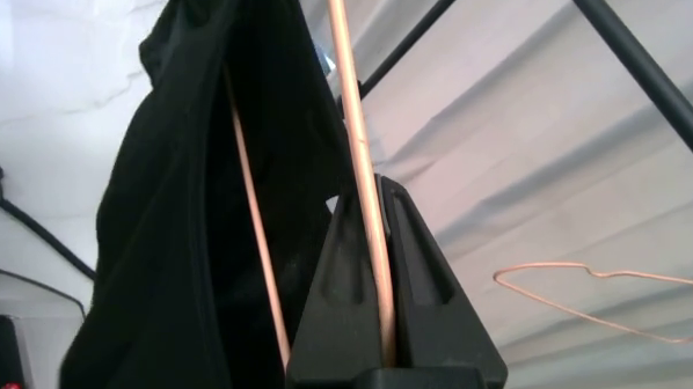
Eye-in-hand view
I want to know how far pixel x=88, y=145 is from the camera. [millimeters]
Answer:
It's about 1126 mm away.
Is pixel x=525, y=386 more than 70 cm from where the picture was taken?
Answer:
Yes
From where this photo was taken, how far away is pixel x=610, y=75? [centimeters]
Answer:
It's roughly 111 cm from the lens.
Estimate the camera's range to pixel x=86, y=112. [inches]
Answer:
Around 46 in.
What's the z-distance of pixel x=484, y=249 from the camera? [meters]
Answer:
Roughly 1.47 m.
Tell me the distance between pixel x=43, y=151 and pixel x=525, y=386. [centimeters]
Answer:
~166 cm
